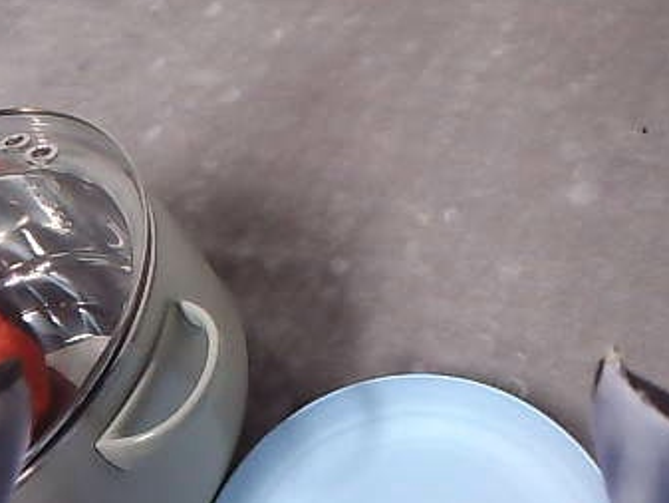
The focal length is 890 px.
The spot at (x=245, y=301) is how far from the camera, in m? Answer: Looks like 0.539 m.
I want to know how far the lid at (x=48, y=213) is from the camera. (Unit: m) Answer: It's 0.503 m away.
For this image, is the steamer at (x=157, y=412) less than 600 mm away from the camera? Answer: yes
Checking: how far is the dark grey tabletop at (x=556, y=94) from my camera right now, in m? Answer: Its depth is about 0.562 m.
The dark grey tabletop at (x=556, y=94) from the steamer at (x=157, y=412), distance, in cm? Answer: 32.7 cm or so.
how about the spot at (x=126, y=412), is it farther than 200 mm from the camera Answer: yes
